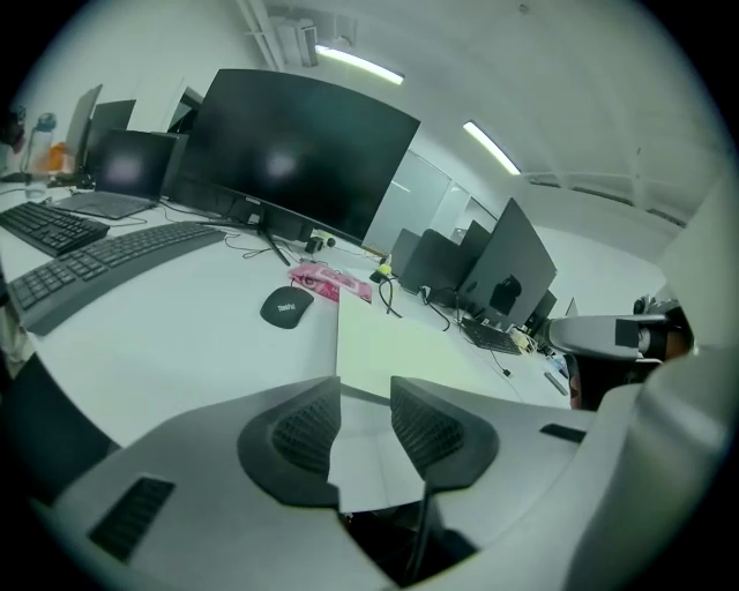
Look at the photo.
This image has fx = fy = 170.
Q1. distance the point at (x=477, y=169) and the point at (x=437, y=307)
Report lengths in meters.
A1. 3.939 meters.

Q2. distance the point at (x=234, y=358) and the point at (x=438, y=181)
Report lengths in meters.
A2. 3.795 meters.

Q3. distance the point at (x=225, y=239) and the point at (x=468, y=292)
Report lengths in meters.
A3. 0.750 meters.

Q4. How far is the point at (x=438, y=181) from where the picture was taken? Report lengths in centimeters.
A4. 289.6 centimeters.

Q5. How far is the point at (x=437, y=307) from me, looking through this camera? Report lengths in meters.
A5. 0.694 meters.

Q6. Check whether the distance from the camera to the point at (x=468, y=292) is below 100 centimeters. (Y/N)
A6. Y.

